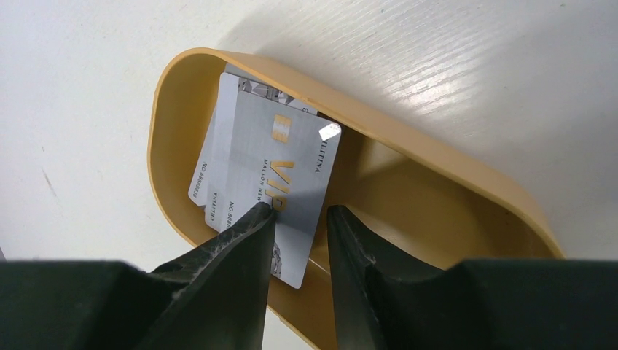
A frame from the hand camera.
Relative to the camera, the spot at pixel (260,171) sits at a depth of 15 centimeters.
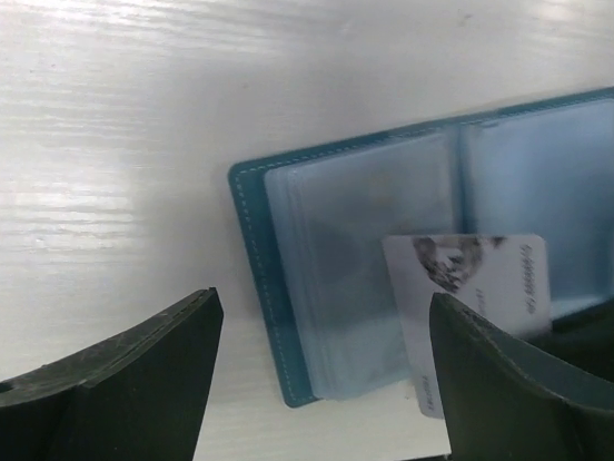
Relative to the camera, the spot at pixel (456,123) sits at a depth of 18 centimeters.
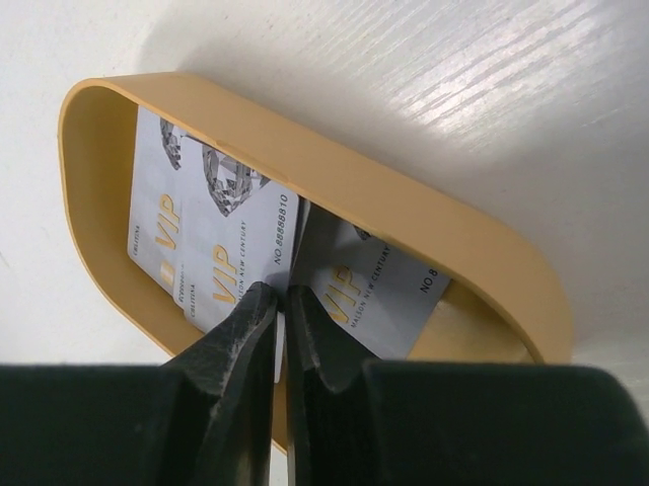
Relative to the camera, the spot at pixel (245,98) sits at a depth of 15 centimeters.
